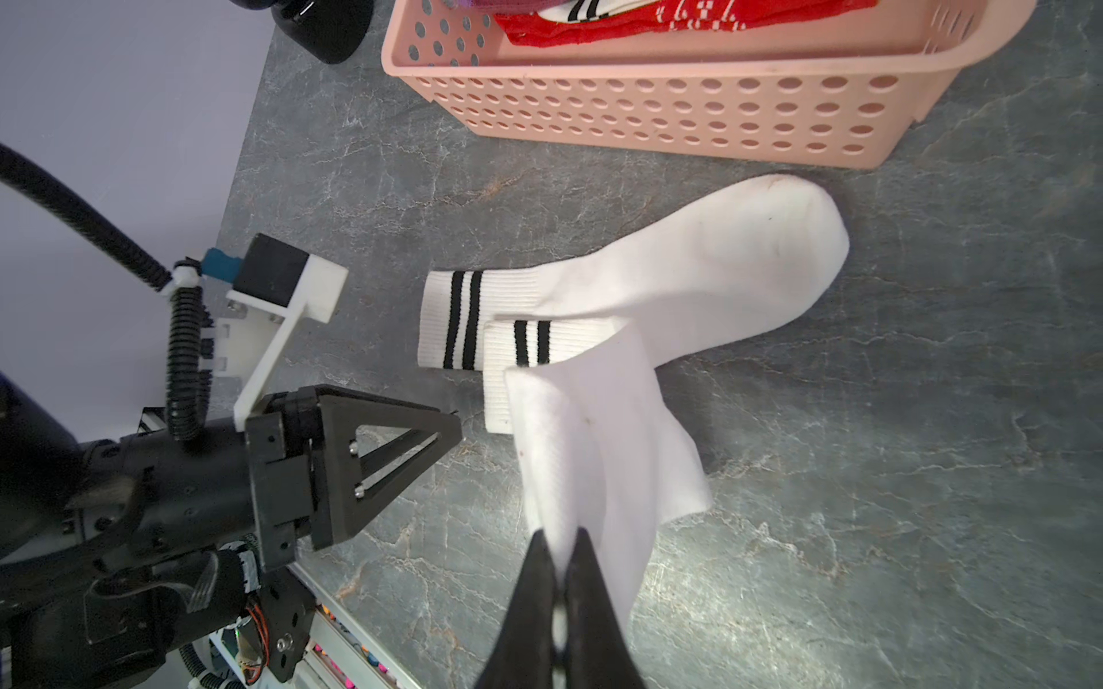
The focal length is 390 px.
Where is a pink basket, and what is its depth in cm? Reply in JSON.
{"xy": [813, 92], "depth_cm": 15.1}
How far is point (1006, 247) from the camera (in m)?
0.17
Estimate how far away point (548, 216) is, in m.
0.27
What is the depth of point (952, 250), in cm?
17.8
